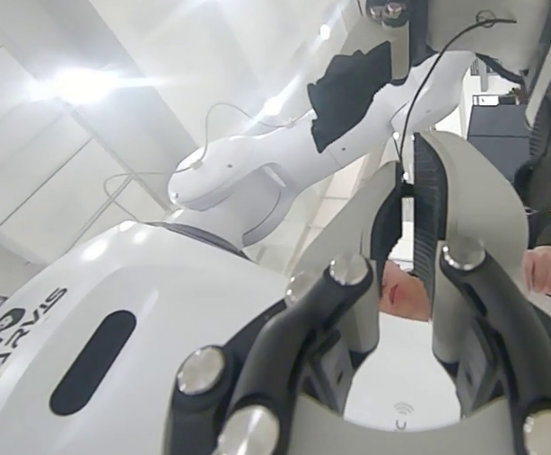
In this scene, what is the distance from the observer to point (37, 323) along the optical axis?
1.250ft

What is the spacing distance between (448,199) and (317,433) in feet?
0.181

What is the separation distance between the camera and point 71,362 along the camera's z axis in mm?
369

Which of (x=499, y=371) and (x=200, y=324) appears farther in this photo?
(x=200, y=324)

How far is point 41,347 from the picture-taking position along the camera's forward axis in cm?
37.0

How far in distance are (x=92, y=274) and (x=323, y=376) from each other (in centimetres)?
35.8

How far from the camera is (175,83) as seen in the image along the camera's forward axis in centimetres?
436.5

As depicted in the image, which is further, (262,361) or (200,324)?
(200,324)

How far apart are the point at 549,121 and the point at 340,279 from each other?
97 millimetres

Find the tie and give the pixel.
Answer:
(423,84)

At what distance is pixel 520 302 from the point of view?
0.070 metres

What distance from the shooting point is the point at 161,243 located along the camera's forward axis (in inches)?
17.24

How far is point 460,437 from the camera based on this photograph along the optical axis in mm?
61

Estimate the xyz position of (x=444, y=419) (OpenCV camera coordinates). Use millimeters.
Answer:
(119, 134, 283)

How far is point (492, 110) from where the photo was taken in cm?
449.3

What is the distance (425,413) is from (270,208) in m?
0.343

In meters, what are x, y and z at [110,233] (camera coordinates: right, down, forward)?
(-0.151, -0.001, 0.477)

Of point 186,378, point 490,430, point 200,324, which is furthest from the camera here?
point 200,324
